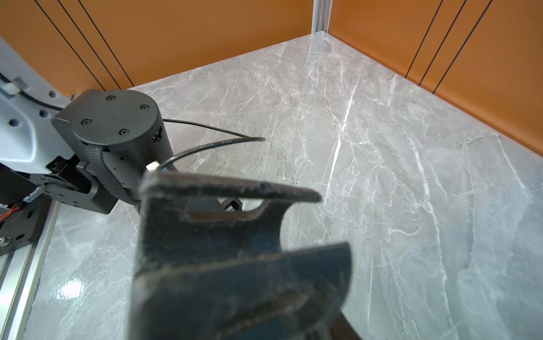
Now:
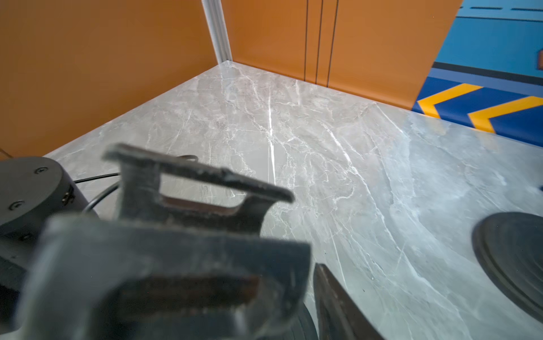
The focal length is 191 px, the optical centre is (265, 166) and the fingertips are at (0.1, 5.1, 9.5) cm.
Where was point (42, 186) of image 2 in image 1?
[142, 121]
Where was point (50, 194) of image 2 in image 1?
[146, 130]
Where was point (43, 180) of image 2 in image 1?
[144, 117]
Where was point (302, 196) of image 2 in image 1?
[353, 209]
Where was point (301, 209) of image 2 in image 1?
[348, 222]
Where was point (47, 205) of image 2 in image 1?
[143, 139]
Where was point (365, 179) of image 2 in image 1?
[439, 223]
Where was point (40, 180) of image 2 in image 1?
[142, 116]
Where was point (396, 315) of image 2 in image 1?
out of view
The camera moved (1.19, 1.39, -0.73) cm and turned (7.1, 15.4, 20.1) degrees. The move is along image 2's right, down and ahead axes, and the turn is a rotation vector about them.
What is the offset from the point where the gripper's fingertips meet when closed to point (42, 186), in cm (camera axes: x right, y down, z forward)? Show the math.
In image 1: (142, 121)
Lens distortion: small, but non-square pixels can throw off triangulation
Depth by eye ≈ 12.3 cm
Right of the camera = (x - centre x) · depth / focal length = (42 - 265) · 12.3 / 191 = -14.4 cm
Down from the camera = (y - centre y) · depth / focal length = (186 - 166) · 12.3 / 191 = 1.3 cm
Offset = (right, down, depth) - fingertips = (-14.4, 1.3, 12.3) - (0.1, 5.1, 9.5) = (-14.5, -3.8, 2.8) cm
Between the fingers? no
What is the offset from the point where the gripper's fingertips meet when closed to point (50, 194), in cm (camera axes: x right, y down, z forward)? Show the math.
In image 1: (146, 130)
Lens distortion: small, but non-square pixels can throw off triangulation
Depth by eye ≈ 11.9 cm
Right of the camera ≈ -13.5 cm
Down from the camera ≈ 1.6 cm
Offset = (right, down, depth) - fingertips = (-13.5, 1.6, 11.9) - (0.1, 5.1, 9.5) = (-13.6, -3.5, 2.4) cm
Between the fingers? no
